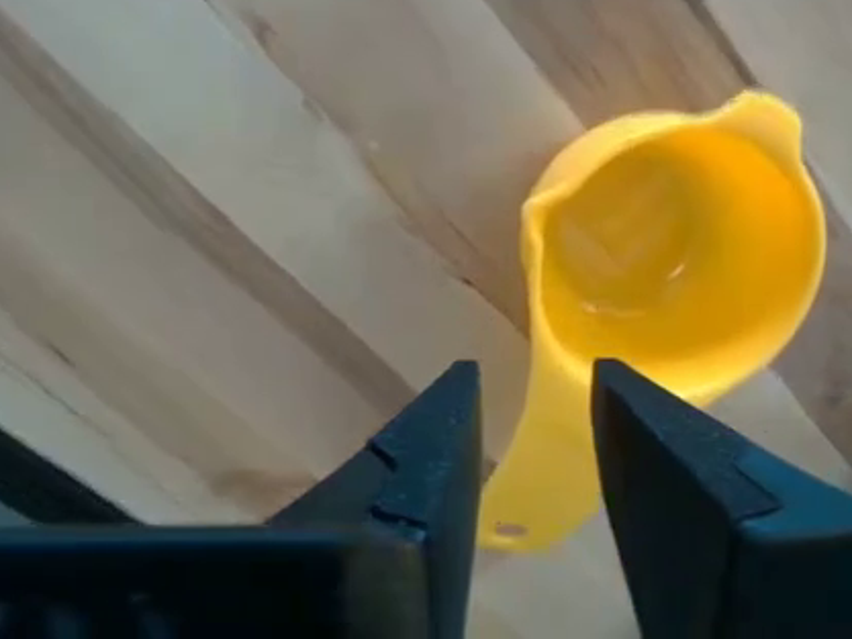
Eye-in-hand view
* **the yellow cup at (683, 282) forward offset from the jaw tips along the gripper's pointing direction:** 0.085 meters
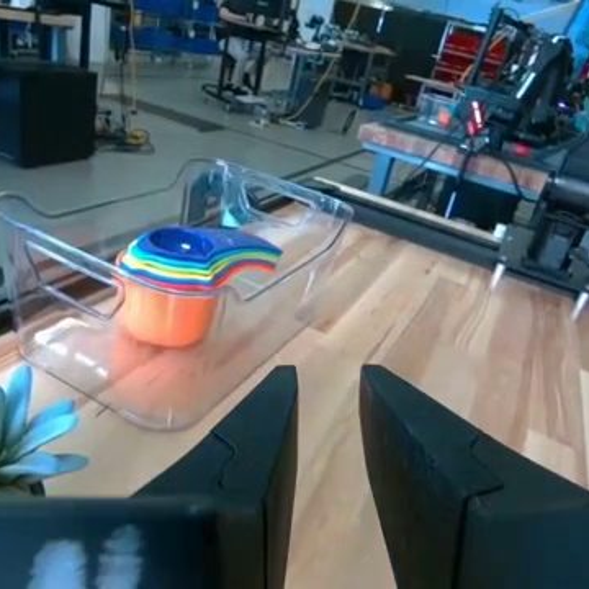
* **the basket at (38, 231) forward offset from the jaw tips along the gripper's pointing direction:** 0.196 meters
